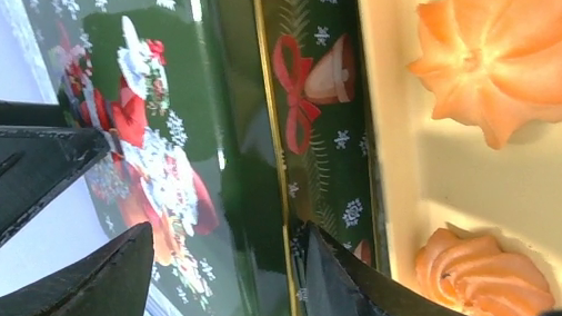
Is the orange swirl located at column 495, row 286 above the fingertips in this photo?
No.

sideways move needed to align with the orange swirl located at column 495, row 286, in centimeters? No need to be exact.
It's 8 cm right.

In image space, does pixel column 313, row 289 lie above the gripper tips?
No.

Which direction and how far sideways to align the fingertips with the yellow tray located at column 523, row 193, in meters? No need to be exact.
Approximately 0.08 m right.

